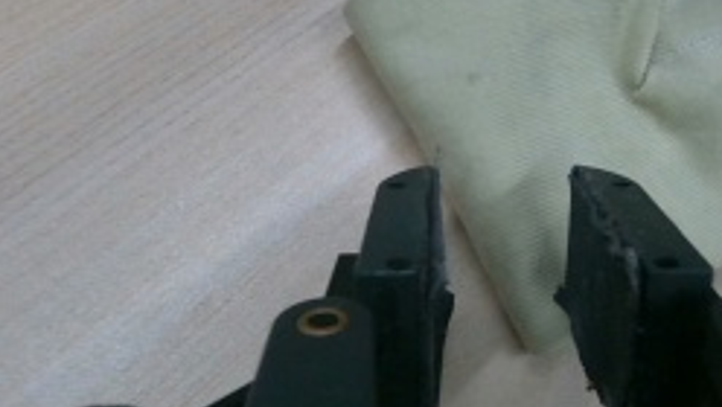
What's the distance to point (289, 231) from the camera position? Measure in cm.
12.1 cm
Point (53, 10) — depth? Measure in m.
0.135 m
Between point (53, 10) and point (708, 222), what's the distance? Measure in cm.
13.4 cm
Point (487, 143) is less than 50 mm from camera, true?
no
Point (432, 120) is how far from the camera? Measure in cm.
10.8 cm
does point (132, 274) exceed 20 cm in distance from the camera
no
